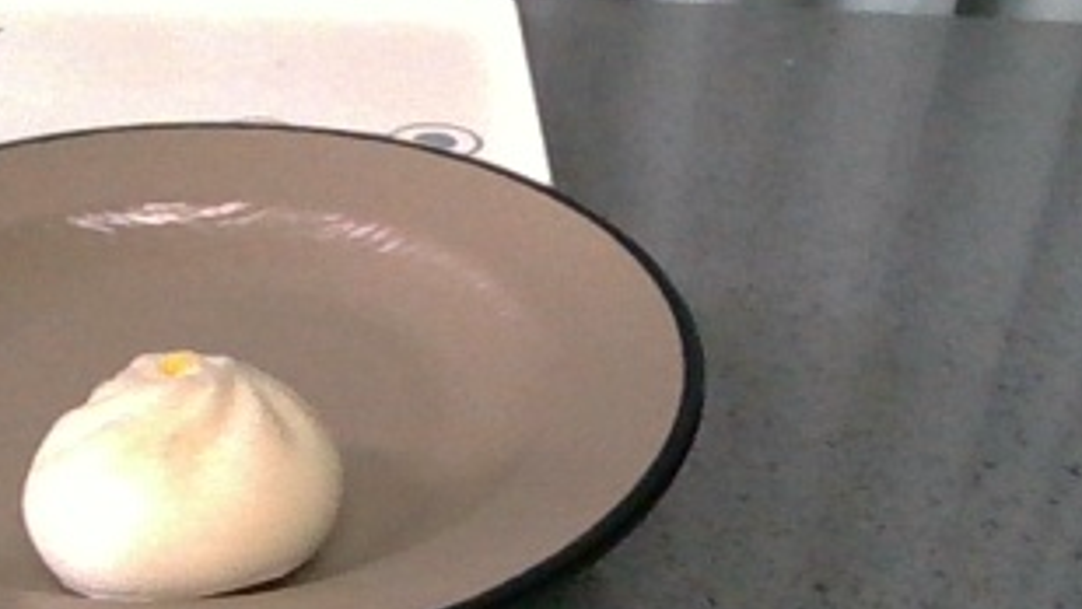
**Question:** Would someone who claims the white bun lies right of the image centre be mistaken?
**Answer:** Yes

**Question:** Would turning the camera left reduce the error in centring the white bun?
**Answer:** Yes

